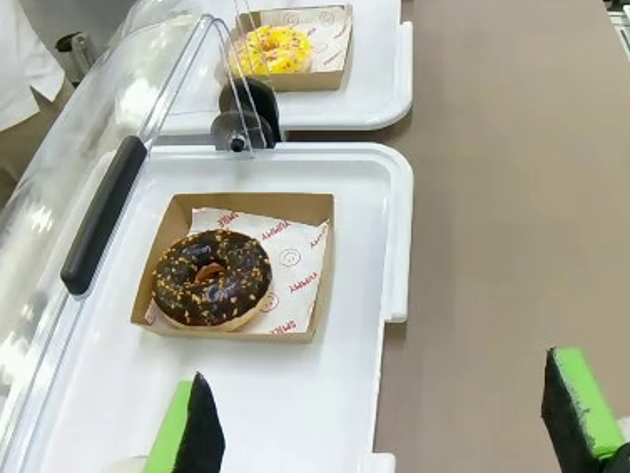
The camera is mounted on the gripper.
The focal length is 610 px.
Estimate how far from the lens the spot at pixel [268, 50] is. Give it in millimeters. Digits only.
642
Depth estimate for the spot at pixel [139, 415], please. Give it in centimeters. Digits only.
42.0
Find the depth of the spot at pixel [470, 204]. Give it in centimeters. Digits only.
51.1
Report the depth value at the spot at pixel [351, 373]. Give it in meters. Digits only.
0.421
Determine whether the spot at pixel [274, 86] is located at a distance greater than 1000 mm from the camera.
no
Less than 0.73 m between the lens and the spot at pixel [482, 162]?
yes
